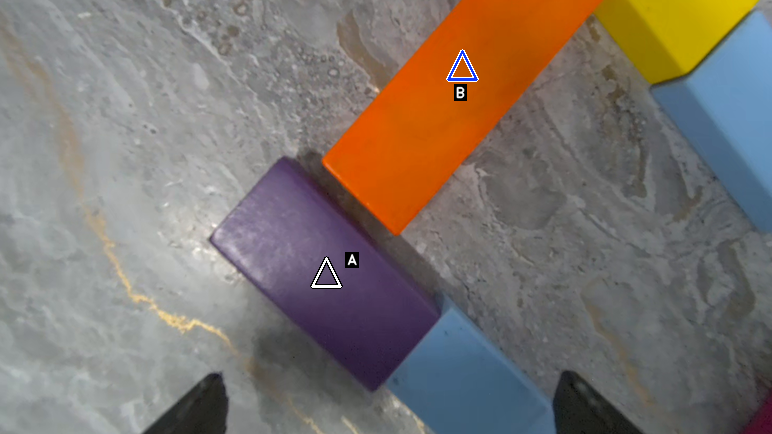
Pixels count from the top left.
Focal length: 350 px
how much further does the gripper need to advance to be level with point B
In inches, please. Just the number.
1.5

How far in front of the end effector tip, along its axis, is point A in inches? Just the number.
0.6

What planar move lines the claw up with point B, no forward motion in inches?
right by 0.7 and up by 2.9

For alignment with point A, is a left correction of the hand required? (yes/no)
yes

